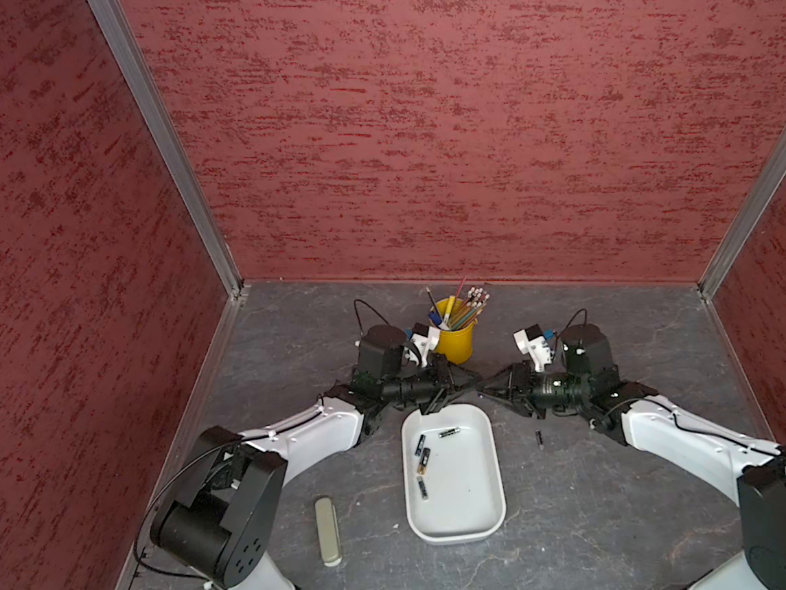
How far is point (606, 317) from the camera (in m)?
1.173
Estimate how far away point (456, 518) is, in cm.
86.2
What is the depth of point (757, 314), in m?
1.088
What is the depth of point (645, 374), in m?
1.080
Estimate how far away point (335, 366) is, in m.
1.085
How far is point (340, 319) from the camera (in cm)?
116.7
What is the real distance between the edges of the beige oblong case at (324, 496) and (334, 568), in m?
0.114
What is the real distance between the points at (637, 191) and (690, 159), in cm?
11.5
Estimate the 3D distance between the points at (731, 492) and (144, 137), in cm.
108.1
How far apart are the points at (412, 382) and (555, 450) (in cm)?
35.8
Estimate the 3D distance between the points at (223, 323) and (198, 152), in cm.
40.7
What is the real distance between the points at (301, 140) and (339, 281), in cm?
37.2
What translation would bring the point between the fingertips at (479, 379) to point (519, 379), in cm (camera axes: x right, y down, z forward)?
5.9, -0.6, -6.6
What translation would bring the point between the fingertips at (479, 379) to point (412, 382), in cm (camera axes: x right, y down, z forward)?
-10.7, -0.3, -8.4
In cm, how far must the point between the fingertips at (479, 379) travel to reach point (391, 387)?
16.9
